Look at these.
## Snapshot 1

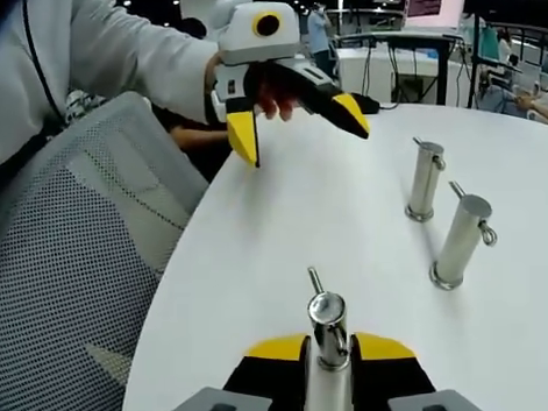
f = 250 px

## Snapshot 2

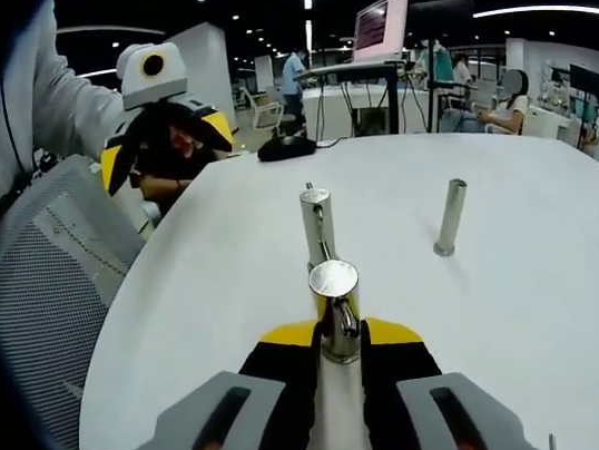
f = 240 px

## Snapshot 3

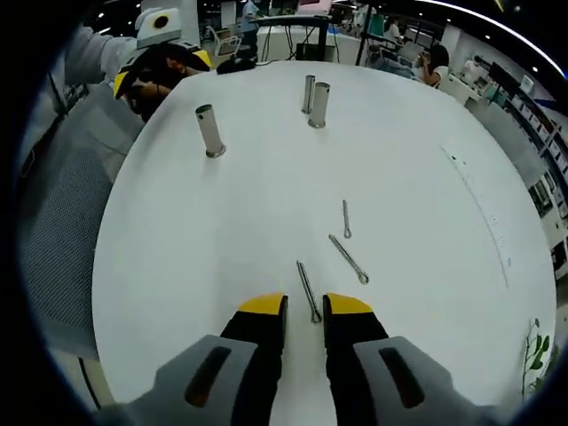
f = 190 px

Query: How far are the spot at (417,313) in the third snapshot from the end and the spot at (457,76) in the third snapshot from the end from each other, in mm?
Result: about 2023 millimetres
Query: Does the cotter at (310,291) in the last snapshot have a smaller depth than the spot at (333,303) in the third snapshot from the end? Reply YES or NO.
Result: NO
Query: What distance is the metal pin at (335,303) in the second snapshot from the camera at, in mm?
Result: about 83 millimetres
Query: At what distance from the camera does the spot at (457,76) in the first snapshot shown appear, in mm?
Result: about 1285 millimetres
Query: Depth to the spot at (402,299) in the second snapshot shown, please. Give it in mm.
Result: about 142 millimetres
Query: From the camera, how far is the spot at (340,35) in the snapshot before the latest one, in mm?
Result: about 4090 millimetres
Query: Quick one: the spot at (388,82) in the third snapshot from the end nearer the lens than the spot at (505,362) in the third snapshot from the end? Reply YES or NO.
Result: NO
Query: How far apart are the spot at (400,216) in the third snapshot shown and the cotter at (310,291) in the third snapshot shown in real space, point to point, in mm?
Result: about 122 millimetres
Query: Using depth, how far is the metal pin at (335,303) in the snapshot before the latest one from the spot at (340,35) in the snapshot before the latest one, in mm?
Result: about 6021 millimetres
